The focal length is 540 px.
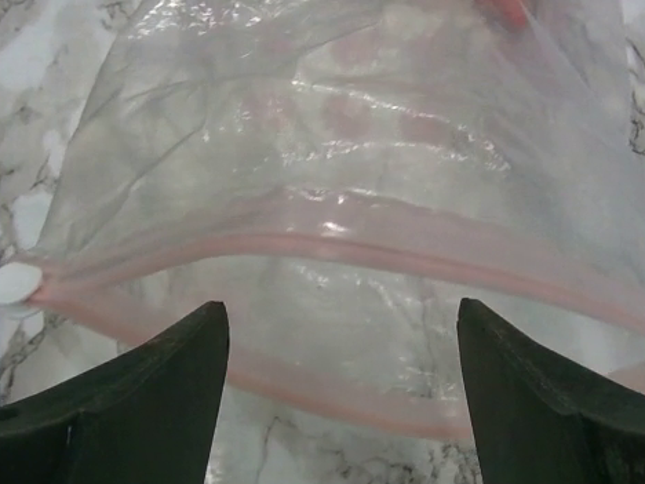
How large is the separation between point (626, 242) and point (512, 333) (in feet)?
0.58

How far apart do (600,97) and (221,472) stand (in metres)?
0.26

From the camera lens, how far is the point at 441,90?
270mm

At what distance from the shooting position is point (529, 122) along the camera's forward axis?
0.27 meters

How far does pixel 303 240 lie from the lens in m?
0.25

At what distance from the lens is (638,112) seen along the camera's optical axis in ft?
0.89

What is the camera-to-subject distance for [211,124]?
0.903ft

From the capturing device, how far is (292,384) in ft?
0.81

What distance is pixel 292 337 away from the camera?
0.25 m

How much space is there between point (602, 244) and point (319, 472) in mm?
170

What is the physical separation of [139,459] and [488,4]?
274 millimetres

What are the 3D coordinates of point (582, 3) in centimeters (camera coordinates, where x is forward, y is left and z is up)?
(28.8, -14.4, 13.2)

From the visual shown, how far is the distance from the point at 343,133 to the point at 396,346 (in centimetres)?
10.8

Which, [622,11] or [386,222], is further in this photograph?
[622,11]

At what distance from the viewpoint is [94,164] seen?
27.4 cm

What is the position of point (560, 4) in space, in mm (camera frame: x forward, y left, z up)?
(288, -131, 131)

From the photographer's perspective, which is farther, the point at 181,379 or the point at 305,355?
the point at 305,355

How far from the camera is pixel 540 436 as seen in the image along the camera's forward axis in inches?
3.04

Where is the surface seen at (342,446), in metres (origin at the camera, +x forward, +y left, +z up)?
(0.241, -0.009, -0.091)

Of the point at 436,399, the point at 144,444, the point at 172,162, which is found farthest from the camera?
the point at 172,162

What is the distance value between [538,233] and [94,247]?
208 mm

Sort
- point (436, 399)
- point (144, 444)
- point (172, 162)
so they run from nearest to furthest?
1. point (144, 444)
2. point (436, 399)
3. point (172, 162)

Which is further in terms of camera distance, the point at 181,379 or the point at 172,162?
the point at 172,162
